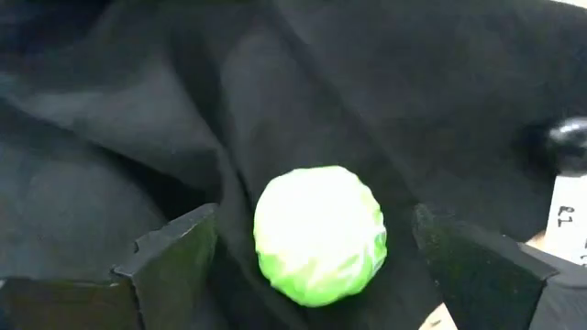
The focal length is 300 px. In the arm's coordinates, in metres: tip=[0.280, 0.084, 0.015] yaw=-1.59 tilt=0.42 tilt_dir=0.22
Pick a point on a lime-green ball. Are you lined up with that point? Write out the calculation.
Lime-green ball: pixel (319, 235)
Spot straight below the gripper: (322, 219)
Error right in the picture ≈ -0.001 m
Error up in the picture ≈ -0.003 m
Picture right, in the arm's axes = (cos(yaw), sin(yaw)) = (cos(-1.59), sin(-1.59)) = (-0.019, -1.000)
Picture up, in the arm's axes = (-sin(yaw), cos(yaw)) = (1.000, -0.019)
Move = error right × picture right + error up × picture up = -0.001 × (-0.019, -1.000) + (-0.003) × (1.000, -0.019) = (-0.003, 0.001) m
Goal = tip + move = (0.280, 0.084) + (-0.003, 0.001) = (0.277, 0.085) m
Distance to move = √((-0.003)² + 0.001²) = 0.003 m
Lined up (within 0.02 m)? 0.003 < 0.02, so yes
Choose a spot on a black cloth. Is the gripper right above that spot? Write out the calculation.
Black cloth: pixel (138, 119)
Spot straight below the gripper: (322, 219)
Error right in the picture ≈ -0.070 m
Error up in the picture ≈ 0.038 m
Picture right, in the arm's axes = (cos(yaw), sin(yaw)) = (cos(-1.59), sin(-1.59)) = (-0.019, -1.000)
Picture up, in the arm's axes = (-sin(yaw), cos(yaw)) = (1.000, -0.019)
Move = error right × picture right + error up × picture up = -0.070 × (-0.019, -1.000) + 0.038 × (1.000, -0.019) = (0.039, 0.069) m
Goal = tip + move = (0.280, 0.084) + (0.039, 0.069) = (0.319, 0.153) m
Distance to move = √(0.039² + 0.069²) = 0.079 m
Lined up (within 0.02 m)? 0.079 ≥ 0.02, so no
